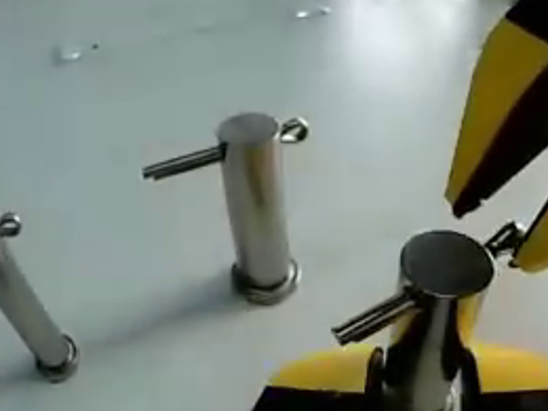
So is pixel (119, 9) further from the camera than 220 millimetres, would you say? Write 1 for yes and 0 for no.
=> 1
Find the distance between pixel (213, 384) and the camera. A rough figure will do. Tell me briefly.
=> Depth: 138 millimetres.
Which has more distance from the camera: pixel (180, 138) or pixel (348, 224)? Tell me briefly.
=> Pixel (180, 138), I'd say.
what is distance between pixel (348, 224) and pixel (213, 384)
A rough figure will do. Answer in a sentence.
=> I get 93 millimetres.
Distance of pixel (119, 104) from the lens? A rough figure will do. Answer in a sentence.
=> The camera is 296 millimetres from pixel (119, 104).
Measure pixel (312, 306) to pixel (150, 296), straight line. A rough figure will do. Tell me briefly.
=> 63 millimetres
